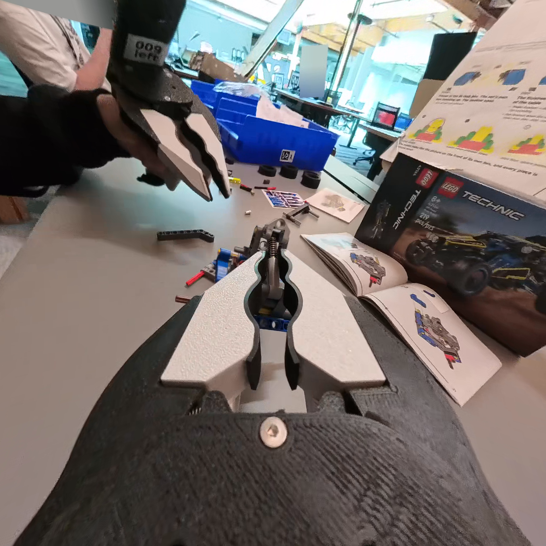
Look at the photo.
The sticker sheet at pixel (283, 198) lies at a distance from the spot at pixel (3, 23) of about 37.6 inches.
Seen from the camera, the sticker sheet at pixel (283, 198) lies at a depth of 18.3 inches.
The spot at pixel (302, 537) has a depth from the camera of 1.5 inches.
